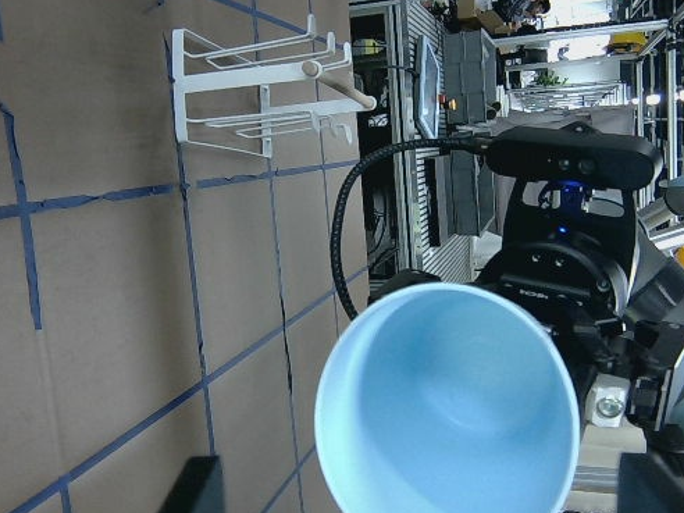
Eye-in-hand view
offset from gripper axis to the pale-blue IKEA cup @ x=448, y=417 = right by 16 mm and down by 22 mm
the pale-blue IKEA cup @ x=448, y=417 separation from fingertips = 87 mm
